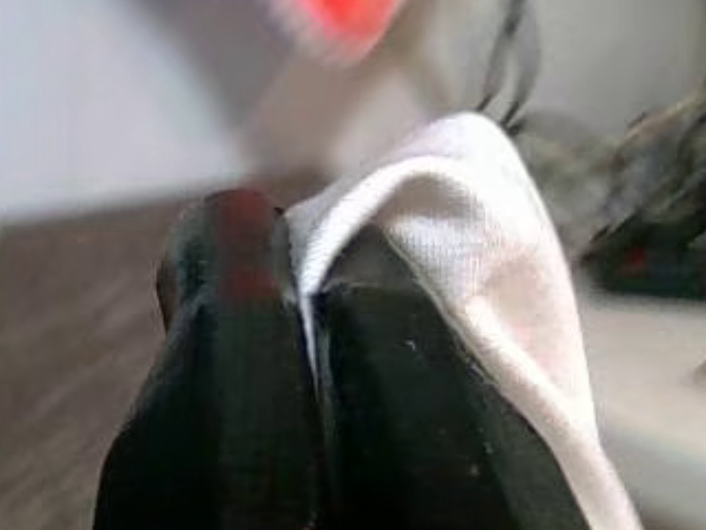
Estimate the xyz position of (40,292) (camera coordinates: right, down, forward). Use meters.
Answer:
(-0.133, 0.012, 0.366)

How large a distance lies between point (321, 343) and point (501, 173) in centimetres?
3.7

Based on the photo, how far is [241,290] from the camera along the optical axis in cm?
7.2

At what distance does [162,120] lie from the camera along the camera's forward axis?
42.7 centimetres

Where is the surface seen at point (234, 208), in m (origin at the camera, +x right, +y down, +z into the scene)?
(-0.012, -0.006, 0.086)

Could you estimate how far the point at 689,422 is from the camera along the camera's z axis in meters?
0.501

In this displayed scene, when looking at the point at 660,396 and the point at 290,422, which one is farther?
the point at 660,396

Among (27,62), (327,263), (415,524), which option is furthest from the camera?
(27,62)

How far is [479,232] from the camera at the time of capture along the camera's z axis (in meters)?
0.096

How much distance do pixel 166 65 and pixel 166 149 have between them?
0.136 feet

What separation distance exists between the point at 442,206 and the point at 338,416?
0.033 meters

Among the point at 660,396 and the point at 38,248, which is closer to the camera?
the point at 38,248

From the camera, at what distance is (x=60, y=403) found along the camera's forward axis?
1.182 feet

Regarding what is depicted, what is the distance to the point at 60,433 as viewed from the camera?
35.8 cm

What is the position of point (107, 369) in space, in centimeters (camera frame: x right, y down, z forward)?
(-10.7, 4.6, 37.9)

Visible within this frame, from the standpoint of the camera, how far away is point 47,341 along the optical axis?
362 millimetres

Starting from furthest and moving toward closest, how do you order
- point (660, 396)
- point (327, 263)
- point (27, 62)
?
point (660, 396) → point (27, 62) → point (327, 263)

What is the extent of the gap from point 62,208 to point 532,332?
0.331 m

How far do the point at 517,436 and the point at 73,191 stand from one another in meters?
0.365

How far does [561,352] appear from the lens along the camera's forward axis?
106mm

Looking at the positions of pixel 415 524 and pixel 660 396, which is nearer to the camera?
pixel 415 524

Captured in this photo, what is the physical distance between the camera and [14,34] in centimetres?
36.2

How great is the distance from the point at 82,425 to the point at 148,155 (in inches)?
5.31
